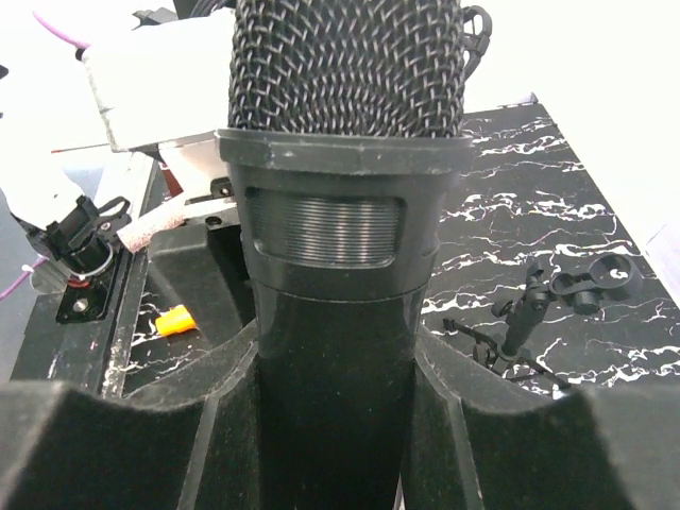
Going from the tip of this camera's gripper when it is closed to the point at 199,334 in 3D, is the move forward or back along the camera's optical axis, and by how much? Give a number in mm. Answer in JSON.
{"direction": "forward", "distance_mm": 400}

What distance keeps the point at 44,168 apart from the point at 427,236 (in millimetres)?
537

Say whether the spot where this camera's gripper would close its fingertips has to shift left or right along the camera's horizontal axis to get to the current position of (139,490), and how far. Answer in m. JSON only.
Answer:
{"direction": "left", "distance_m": 0.027}

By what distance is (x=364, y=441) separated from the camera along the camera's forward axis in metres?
0.101

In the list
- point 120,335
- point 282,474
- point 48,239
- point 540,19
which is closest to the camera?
point 282,474

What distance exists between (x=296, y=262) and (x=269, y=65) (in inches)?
1.42

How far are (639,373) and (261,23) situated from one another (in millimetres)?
564

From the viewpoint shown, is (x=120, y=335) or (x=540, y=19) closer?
(x=120, y=335)

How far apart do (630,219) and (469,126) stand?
0.308 m

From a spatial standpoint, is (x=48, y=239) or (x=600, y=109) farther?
(x=600, y=109)

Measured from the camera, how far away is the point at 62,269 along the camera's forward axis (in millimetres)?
622

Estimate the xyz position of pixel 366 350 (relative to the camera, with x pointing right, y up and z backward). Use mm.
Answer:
(5, -20, -90)

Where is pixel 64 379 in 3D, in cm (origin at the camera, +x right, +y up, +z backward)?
(-35.6, -15.5, -53.1)

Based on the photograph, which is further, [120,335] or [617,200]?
[617,200]

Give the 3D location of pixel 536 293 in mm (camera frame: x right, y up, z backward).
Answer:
(149, -26, -317)

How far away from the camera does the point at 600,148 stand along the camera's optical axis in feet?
2.084

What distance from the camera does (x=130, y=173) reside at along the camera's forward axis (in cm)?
76.4

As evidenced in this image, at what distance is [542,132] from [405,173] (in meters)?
0.774

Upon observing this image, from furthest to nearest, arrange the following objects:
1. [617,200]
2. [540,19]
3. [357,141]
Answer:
[540,19], [617,200], [357,141]

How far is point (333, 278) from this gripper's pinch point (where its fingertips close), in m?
0.070

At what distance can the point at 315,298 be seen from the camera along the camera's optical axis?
84 millimetres

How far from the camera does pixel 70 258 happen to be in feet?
1.893

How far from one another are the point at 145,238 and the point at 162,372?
627mm

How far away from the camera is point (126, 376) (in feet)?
1.722

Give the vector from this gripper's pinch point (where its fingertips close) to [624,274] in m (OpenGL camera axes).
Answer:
(0.196, 0.009, -0.134)

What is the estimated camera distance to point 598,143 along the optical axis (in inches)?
25.09

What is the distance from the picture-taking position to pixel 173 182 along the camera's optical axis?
68.0 centimetres
